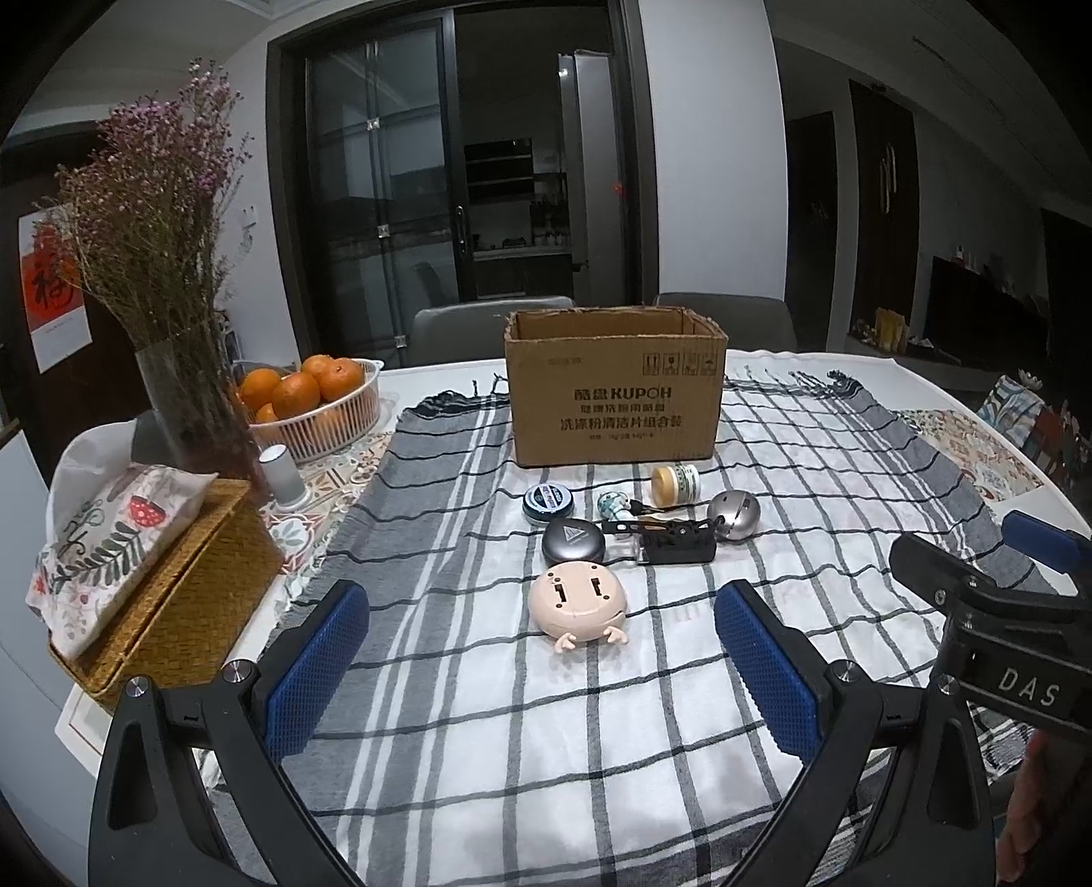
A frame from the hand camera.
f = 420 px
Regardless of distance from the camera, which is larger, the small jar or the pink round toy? the pink round toy
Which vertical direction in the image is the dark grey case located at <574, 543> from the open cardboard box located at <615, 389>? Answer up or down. down
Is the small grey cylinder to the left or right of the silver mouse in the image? left
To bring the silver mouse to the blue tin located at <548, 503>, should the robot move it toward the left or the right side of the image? left
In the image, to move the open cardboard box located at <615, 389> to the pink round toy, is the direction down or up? down
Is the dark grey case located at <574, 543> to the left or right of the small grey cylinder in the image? right
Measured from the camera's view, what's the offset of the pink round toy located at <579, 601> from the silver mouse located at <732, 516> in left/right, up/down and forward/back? left 14.5 centimetres; down 4.7 centimetres; back 7.1 centimetres
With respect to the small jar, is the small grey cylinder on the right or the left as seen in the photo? left
